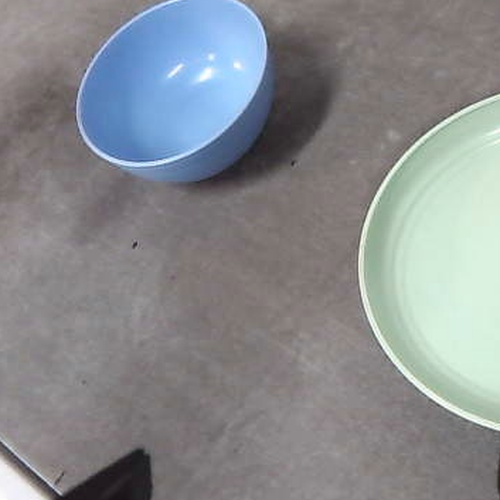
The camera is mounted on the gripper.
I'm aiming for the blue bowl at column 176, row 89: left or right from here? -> left
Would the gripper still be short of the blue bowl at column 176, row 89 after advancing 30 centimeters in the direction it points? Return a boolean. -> true
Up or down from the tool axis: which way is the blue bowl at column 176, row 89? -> up
